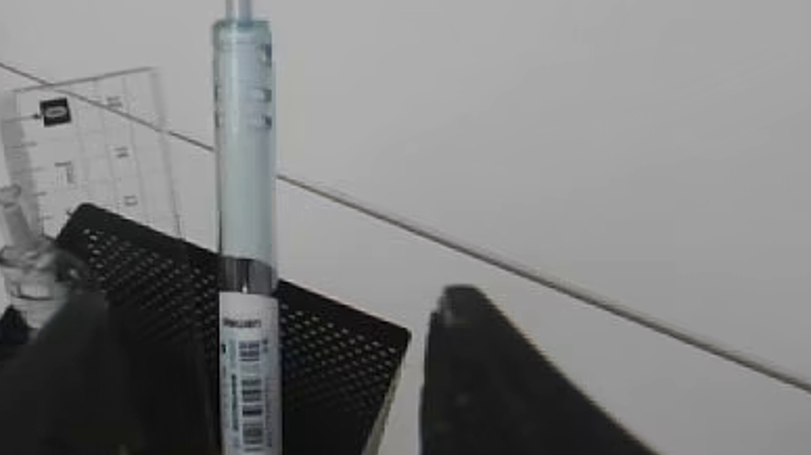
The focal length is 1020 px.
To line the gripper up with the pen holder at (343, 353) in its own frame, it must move 2 inches down.
